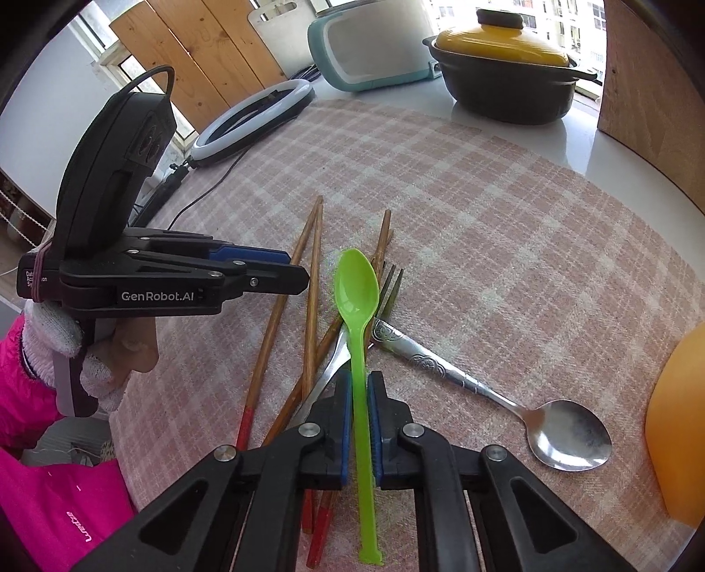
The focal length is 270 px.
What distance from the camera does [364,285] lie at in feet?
0.449

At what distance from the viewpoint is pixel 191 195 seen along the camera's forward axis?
1.117 ft

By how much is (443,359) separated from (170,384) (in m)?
0.226

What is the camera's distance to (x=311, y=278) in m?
0.182

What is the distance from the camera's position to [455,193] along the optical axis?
0.574ft

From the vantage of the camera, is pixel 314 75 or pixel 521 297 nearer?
pixel 521 297

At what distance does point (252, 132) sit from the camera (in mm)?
312

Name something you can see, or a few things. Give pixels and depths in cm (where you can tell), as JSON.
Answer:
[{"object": "metal spoon", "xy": [569, 436], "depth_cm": 8.8}, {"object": "green plastic spoon", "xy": [356, 291], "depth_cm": 13.6}, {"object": "metal fork", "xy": [388, 282], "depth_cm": 15.8}, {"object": "teal appliance", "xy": [375, 44]}, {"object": "ring light", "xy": [251, 119]}, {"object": "yellow lid", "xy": [502, 45]}]

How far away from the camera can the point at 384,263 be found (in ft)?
0.559

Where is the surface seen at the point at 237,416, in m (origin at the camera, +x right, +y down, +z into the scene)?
(-0.080, 0.075, 0.161)

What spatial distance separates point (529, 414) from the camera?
0.106 meters

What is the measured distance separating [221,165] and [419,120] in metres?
0.301

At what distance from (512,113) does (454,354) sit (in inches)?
9.47

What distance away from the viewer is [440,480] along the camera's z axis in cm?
5.5

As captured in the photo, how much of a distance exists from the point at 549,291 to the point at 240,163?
0.387 m

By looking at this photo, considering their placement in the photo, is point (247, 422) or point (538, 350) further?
point (247, 422)

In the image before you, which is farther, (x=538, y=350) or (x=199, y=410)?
(x=199, y=410)

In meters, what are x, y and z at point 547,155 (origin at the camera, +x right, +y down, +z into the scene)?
(0.167, -0.131, 0.164)
